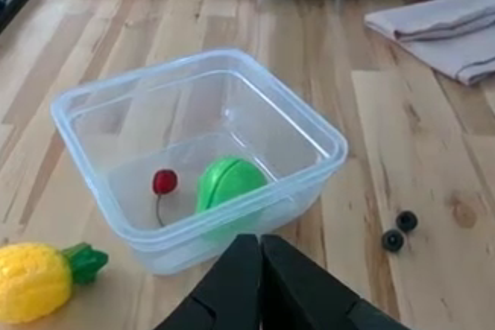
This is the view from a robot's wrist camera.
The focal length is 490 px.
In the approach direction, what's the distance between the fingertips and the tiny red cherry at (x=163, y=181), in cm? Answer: approximately 26.4 cm
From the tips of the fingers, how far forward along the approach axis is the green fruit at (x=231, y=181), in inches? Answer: approximately 8.7 in
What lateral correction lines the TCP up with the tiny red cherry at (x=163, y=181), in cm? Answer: left: 5.7 cm
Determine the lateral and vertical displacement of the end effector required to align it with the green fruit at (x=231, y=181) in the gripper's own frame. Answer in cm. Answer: left: 0.5 cm, down: 6.5 cm
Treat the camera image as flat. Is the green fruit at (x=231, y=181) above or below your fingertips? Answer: above
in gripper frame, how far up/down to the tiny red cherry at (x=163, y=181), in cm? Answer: down: 8.1 cm
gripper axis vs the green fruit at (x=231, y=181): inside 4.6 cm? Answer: no
